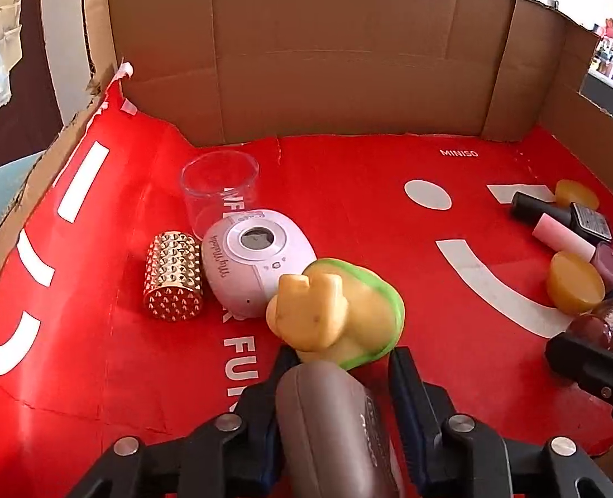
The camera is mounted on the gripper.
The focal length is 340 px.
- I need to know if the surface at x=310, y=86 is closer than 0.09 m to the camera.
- no
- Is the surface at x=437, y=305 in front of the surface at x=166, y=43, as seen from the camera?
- yes
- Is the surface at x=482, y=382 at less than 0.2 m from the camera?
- yes
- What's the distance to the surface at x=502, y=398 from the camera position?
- approximately 0.114 m
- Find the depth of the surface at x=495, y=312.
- approximately 0.143 m
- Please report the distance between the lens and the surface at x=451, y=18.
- approximately 0.189 m
